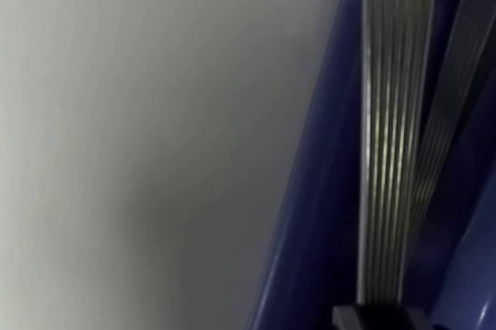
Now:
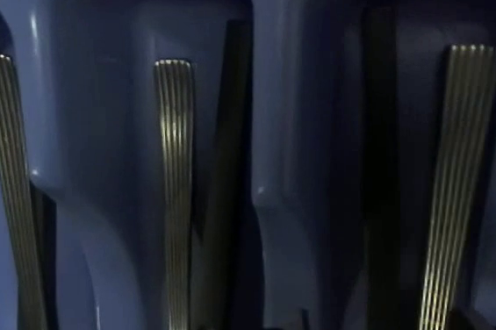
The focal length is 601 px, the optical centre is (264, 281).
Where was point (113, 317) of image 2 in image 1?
[480, 263]
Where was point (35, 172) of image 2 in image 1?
out of view
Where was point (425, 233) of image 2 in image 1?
out of view
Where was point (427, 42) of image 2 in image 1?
out of view
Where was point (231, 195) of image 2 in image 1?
out of view
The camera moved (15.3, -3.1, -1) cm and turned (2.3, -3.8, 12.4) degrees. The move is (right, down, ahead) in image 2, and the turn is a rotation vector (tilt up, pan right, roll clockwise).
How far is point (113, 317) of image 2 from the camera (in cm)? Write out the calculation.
Same point in image 1: (480, 263)
Lens distortion: small
Corrected for the turn = (480, 263) rotated by (-2.3, 3.8, -12.4) degrees = (519, 235)
Shift in x = 519 - 113 = 406 px
Pixels from centre = 519 - 264 = 255 px
Depth = (focal length · move right - pixels from centre · move ahead) / shift = (601 · 15.3 - 255 · (-1)) / 406 = (9195.3 - (-255)) / 406 = 9450.3 / 406 = 23.3 cm
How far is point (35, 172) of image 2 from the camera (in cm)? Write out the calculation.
Same point in image 1: out of view, so can't triangulate
Depth by eye ≈ 18.0 cm
